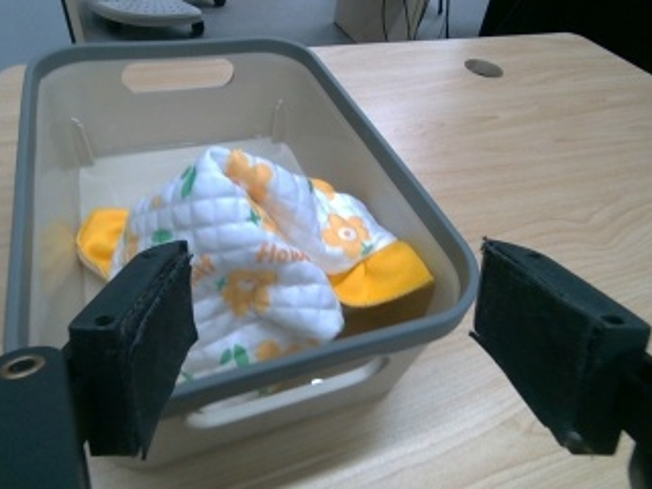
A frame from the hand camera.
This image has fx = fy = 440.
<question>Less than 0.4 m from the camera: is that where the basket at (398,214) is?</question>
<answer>yes</answer>
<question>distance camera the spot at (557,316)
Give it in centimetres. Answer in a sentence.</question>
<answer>The spot at (557,316) lies at roughly 7.8 cm from the camera.</answer>
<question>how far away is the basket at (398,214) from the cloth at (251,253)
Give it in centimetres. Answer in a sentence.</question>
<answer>In the real scene, the cloth at (251,253) and the basket at (398,214) are separated by 10.0 cm, point to point.</answer>
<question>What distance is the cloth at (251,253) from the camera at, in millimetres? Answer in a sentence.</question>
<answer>From the viewpoint of this photo, the cloth at (251,253) is 184 mm away.</answer>
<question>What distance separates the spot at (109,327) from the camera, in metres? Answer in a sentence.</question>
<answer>From the lens, the spot at (109,327) is about 0.064 m away.</answer>
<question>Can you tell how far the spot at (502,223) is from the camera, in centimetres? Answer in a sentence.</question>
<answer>The range from the camera to the spot at (502,223) is 37.0 cm.</answer>
